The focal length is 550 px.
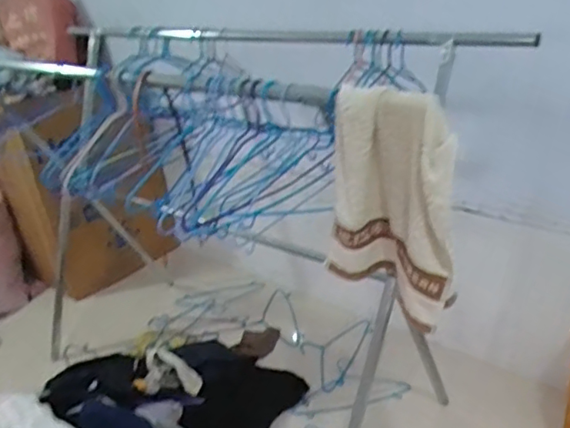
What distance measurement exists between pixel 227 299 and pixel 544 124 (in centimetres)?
164.0

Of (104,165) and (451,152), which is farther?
(104,165)

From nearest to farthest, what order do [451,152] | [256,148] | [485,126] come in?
[451,152] → [256,148] → [485,126]

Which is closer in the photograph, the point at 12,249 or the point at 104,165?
the point at 104,165

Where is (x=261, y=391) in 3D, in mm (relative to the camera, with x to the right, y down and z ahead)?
(-86, 671, 2093)

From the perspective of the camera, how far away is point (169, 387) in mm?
1926

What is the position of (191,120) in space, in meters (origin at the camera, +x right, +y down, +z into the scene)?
(-0.217, -0.219, 1.303)

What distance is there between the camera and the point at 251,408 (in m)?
2.041

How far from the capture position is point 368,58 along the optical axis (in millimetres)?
1444

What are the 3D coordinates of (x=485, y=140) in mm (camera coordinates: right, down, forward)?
(667, -245, 1804)

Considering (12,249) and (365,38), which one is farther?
(12,249)

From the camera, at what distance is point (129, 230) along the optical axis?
2.808 metres

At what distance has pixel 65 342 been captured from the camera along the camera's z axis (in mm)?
2514

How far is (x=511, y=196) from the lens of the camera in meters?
1.827

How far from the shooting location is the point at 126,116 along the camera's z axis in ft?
4.253

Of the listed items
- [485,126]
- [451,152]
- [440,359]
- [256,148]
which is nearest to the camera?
[451,152]

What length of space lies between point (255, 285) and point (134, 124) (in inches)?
59.36

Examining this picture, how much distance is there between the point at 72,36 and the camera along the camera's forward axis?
2423 millimetres

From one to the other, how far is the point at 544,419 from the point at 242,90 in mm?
1491

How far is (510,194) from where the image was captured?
5.990 ft

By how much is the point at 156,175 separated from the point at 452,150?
2.683ft

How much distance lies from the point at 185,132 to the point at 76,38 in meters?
1.374

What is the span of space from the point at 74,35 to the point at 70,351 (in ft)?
4.517
